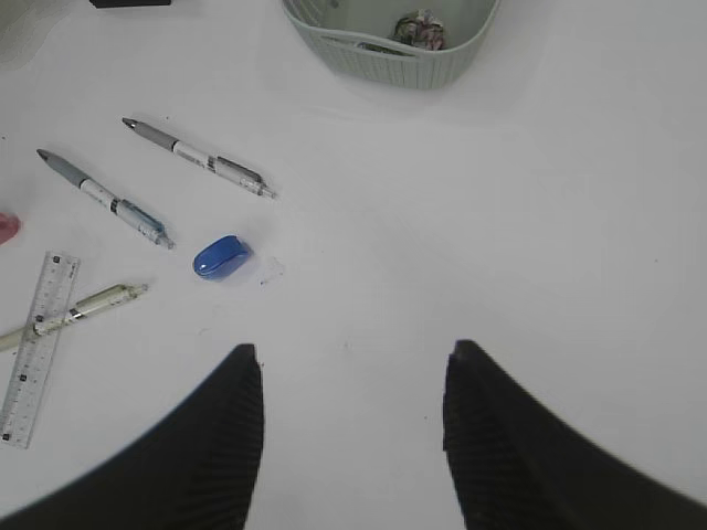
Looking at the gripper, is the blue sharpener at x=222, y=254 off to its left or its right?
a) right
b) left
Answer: b)
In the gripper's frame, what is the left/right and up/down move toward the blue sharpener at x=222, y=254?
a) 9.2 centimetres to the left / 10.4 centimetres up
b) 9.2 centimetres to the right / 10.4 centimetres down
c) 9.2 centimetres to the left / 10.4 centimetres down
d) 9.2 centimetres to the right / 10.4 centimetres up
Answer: c)
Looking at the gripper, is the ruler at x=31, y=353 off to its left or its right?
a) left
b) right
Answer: a)
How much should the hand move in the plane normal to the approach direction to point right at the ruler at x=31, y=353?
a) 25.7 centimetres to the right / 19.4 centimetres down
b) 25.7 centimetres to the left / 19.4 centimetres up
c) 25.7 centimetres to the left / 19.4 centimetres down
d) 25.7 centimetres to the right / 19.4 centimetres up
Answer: c)
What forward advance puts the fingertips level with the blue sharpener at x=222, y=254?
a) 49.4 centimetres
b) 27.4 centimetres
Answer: b)
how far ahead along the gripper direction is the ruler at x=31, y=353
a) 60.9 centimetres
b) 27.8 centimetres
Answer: b)
